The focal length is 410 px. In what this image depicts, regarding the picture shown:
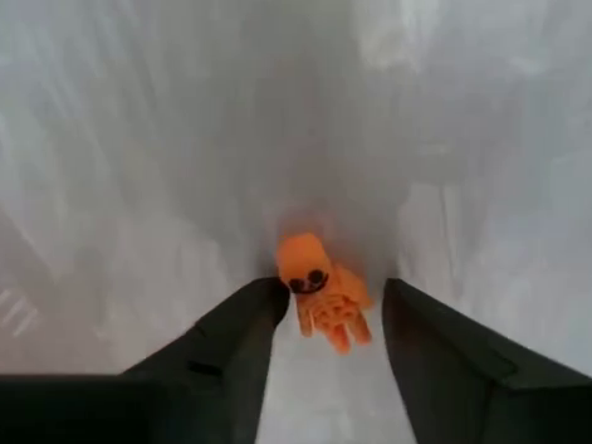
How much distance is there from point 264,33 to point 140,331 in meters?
0.087

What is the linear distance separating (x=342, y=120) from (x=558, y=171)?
5.3 cm

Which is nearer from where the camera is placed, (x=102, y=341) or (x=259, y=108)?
(x=259, y=108)

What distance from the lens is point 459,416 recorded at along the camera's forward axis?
0.219 ft

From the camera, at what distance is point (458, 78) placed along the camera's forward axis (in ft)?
0.271

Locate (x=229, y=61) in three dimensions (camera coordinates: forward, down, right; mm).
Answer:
(78, -31, -13)

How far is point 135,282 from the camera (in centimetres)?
10.7

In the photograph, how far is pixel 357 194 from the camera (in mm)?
95

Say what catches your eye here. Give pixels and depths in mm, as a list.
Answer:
- orange trinket [322, 298]: 101 mm

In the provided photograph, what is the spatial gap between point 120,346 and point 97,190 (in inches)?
2.04

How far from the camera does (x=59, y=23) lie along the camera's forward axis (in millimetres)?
72

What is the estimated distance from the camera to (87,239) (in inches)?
3.92

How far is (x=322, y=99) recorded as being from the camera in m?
0.083

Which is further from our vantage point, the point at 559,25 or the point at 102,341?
the point at 102,341

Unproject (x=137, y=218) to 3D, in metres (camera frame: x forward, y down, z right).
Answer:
(0.097, -0.001, -0.038)

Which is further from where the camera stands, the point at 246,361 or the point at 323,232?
the point at 323,232

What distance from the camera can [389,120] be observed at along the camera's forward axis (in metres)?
0.086
